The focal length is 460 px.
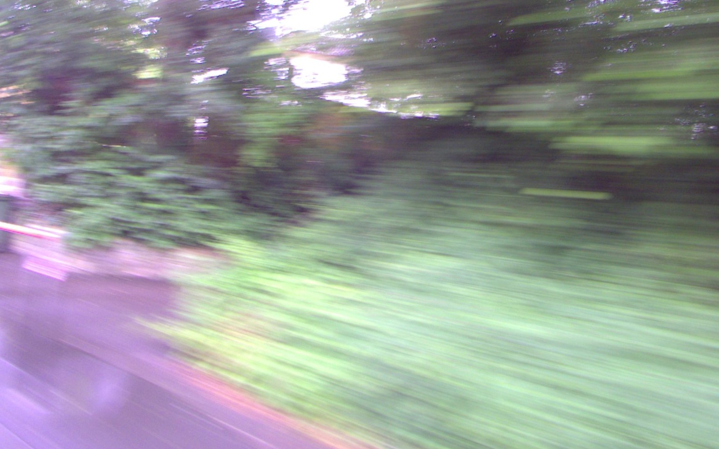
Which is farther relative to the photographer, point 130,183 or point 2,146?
point 2,146

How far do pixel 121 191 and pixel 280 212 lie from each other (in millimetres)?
2794

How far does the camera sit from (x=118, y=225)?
294 inches

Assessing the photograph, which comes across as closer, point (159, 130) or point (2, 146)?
point (2, 146)

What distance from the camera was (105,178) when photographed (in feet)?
24.1

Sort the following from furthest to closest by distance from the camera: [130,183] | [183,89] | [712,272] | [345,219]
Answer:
[130,183] → [183,89] → [345,219] → [712,272]

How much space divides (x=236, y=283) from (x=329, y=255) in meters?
1.08

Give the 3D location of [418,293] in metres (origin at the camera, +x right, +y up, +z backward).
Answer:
(0.49, -0.55, -3.77)

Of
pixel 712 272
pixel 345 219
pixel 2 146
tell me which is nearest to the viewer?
pixel 712 272

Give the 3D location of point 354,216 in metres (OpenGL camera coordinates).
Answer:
(-0.06, 0.09, -5.48)

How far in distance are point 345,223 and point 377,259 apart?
0.71m

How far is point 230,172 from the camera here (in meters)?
8.79

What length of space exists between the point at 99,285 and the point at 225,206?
2259 millimetres

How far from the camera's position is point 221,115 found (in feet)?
23.0

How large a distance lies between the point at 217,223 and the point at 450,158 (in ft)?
14.1

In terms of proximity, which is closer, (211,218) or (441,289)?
(441,289)

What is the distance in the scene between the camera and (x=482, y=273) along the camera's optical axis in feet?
11.9

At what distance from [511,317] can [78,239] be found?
690 cm

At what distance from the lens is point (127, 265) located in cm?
761

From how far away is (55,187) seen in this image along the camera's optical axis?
7.51m

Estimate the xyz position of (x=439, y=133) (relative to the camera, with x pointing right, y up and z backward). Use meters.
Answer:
(1.18, 1.29, -6.78)

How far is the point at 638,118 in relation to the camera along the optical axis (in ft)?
10.0

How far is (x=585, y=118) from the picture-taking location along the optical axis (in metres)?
3.25
